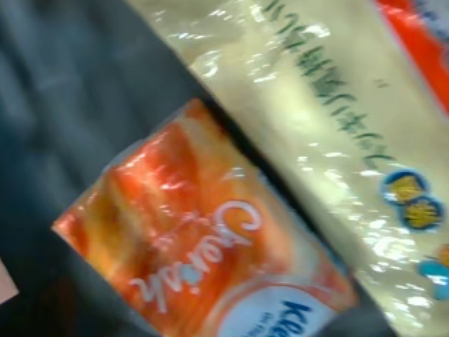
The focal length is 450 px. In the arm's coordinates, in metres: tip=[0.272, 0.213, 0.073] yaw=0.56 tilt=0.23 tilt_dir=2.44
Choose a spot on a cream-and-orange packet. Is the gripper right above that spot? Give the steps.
Cream-and-orange packet: pixel (184, 229)
Going straight down, the gripper lands at: (270, 232)
Error right in the picture ~ -0.024 m
Error up in the picture ~ 0.000 m
Picture right, in the arm's axes = (cos(yaw), sin(yaw)) = (cos(0.56), sin(0.56)) = (0.847, 0.531)
Picture up, in the arm's axes = (-sin(yaw), cos(yaw)) = (-0.531, 0.847)
Move = error right * picture right + error up * picture up = -0.024 * (0.847, 0.531) + 0.000 * (-0.531, 0.847) = (-0.020, -0.013) m
Goal = tip + move = (0.272, 0.213) + (-0.020, -0.013) = (0.252, 0.200) m
Length of the move = sqrt((-0.020)**2 + (-0.013)**2) = 0.024 m
Lined up (within 0.02 m)? 0.024 >= 0.02, so no
